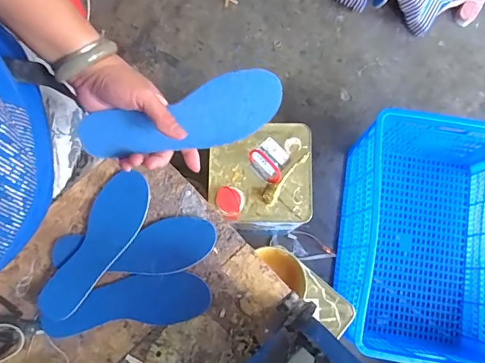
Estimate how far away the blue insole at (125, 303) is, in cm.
59.4
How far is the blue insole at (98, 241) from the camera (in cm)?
60.0
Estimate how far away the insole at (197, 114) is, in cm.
47.3
